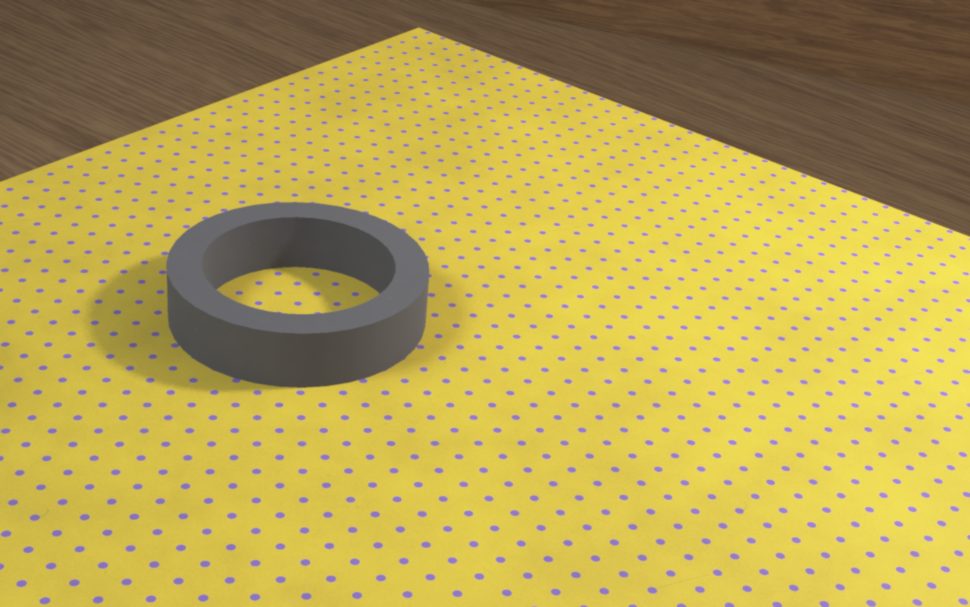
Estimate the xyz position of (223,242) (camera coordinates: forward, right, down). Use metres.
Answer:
(0.625, -0.106, -0.025)

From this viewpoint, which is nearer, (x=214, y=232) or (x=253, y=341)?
(x=253, y=341)

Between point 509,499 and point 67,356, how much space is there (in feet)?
0.590

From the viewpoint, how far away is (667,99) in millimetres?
2866

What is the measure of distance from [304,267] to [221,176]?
91 millimetres

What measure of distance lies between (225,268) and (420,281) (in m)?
0.087

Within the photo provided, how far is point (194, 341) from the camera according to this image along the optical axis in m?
0.582

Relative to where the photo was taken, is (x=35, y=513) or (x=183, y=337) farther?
(x=183, y=337)

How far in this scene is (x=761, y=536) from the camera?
0.524 metres

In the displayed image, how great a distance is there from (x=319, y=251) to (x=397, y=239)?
38mm

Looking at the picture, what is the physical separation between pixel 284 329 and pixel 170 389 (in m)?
0.048

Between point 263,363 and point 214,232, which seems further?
point 214,232

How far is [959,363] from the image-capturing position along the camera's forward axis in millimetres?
631

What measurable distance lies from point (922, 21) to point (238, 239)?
2.522 m

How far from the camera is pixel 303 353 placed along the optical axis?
0.568 m

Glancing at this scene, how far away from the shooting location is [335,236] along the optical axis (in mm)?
642

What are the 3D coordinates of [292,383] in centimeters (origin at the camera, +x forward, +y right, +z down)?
(57.5, -7.2, 3.0)

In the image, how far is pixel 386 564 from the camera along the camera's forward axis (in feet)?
1.628

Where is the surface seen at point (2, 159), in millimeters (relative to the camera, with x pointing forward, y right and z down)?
(2438, -763, -227)

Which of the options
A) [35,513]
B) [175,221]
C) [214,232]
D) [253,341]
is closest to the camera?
[35,513]

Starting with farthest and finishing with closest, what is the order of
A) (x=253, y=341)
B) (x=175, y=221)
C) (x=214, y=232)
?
(x=175, y=221) > (x=214, y=232) > (x=253, y=341)

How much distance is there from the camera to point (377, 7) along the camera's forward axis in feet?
10.328

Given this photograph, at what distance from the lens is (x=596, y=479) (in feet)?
1.783
